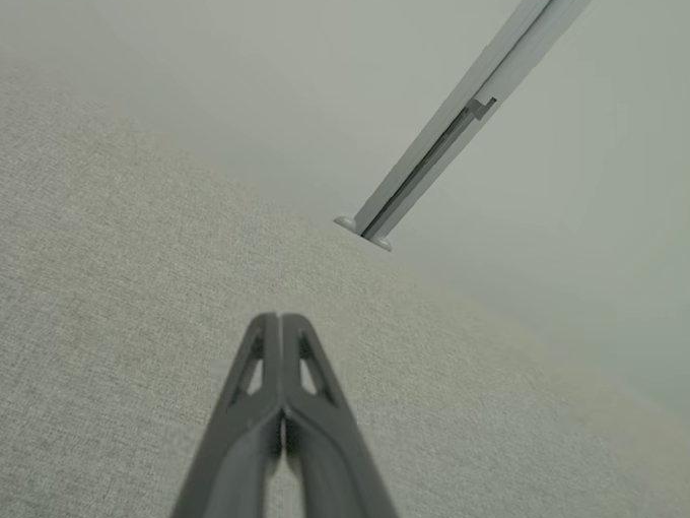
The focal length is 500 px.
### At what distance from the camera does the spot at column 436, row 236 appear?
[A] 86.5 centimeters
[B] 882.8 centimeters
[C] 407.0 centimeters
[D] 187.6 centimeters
[A]

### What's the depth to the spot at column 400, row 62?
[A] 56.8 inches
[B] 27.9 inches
[B]

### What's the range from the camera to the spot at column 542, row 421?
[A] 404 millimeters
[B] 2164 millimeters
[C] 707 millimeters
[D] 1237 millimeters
[A]

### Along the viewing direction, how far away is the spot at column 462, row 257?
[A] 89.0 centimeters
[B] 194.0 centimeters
[A]

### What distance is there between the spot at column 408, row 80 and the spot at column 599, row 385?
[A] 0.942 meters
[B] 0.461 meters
[B]

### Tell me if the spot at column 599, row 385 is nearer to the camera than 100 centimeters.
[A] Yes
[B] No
[A]

